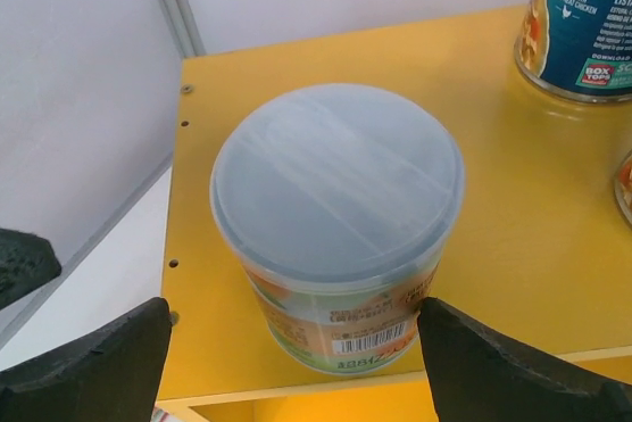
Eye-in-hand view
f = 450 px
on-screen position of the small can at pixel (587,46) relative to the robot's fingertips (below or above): above
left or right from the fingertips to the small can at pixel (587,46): right
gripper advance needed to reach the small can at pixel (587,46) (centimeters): 14.0
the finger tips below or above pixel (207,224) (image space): below
